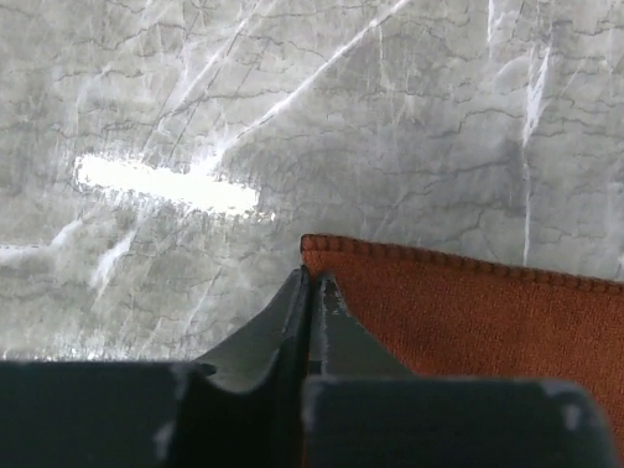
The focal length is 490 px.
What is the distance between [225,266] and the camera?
0.504 ft

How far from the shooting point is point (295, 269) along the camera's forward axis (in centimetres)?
15.4

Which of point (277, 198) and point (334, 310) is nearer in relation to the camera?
point (334, 310)

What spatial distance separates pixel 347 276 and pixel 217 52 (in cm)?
8.0

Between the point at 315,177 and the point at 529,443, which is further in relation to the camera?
the point at 315,177

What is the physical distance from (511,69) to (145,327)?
142mm

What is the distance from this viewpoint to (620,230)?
0.512 ft

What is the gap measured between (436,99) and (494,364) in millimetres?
88

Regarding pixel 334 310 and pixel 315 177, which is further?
pixel 315 177

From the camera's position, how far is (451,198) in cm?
15.4

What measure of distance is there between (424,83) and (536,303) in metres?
0.080

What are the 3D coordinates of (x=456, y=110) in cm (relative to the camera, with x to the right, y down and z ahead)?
(4.6, -3.9, 15.2)

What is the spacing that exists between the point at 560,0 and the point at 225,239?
13.2 cm

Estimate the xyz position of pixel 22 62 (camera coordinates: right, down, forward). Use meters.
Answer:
(-0.087, -0.052, 0.148)

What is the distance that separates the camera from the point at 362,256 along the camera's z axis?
0.152m

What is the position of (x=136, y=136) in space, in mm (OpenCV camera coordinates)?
(-54, -30, 150)

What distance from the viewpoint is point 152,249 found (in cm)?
15.3

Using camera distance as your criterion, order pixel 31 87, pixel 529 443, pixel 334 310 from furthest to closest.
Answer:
pixel 31 87 → pixel 334 310 → pixel 529 443

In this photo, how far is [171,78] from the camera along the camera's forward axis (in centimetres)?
14.9

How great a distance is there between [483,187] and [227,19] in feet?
0.315

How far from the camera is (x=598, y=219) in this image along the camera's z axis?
156mm

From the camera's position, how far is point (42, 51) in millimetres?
147

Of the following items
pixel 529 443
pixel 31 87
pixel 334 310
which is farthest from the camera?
pixel 31 87
